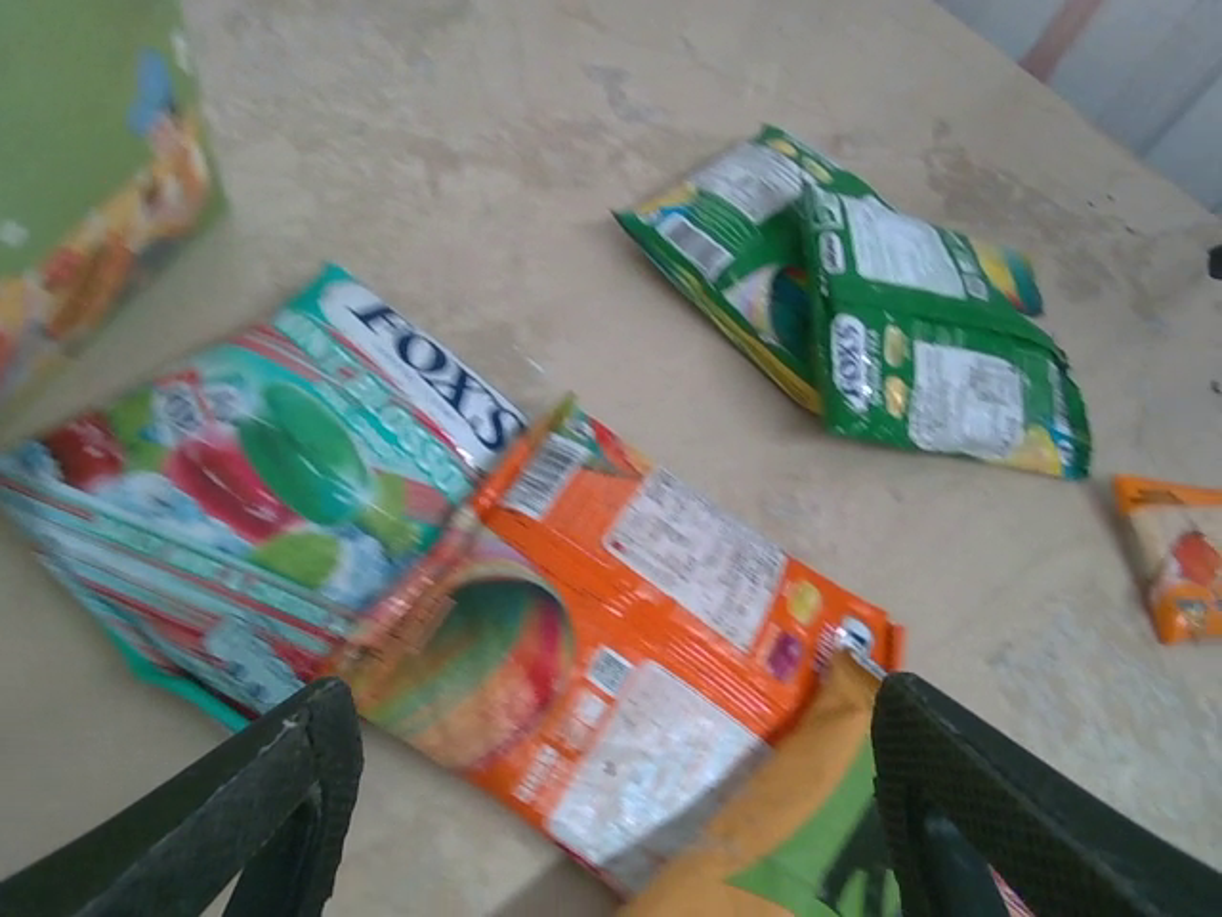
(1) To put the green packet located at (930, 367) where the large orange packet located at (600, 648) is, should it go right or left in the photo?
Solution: left
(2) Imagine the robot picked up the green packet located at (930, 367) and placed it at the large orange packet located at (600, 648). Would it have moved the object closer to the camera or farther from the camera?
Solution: closer
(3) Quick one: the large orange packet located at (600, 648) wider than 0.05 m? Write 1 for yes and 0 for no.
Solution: 1
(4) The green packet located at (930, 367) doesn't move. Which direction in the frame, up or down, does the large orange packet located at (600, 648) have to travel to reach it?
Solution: up
